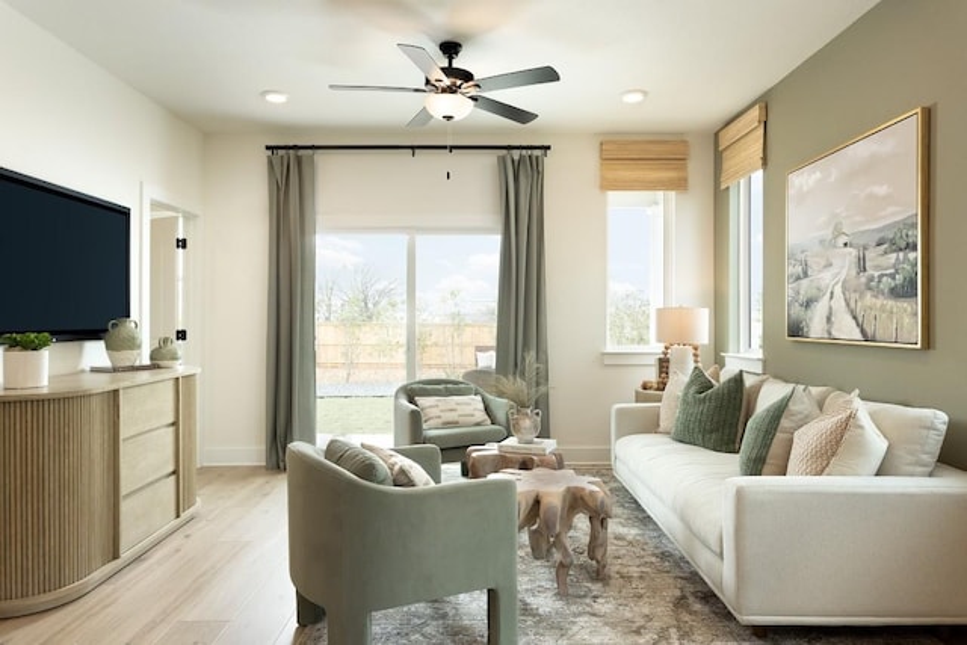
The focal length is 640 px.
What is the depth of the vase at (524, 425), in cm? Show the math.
Edge pixels: (524, 407), (524, 444)
Physical size ≈ 20.9 cm
Size in pixels = 444 - 407 = 37 px
Distance = focal length × physical size / size in pixels = 640 × 20.9 / 37 = 361.5 cm
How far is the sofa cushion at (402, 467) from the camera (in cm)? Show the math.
Edge pixels: (360, 444), (435, 483)
Physical size ≈ 30.0 cm
Size in pixels = √((435 - 360)² + (483 - 444)²) = 85 px
Distance = focal length × physical size / size in pixels = 640 × 30.0 / 85 = 225.9 cm
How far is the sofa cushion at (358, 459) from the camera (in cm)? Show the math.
Edge pixels: (326, 444), (393, 482)
Physical size ≈ 26.0 cm
Size in pixels = √((393 - 326)² + (482 - 444)²) = 77 px
Distance = focal length × physical size / size in pixels = 640 × 26.0 / 77 = 216.1 cm
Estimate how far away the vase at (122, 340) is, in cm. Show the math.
Edge pixels: (122, 317), (122, 367)
Physical size ≈ 28.2 cm
Size in pixels = 367 - 317 = 50 px
Distance = focal length × physical size / size in pixels = 640 × 28.2 / 50 = 361.0 cm
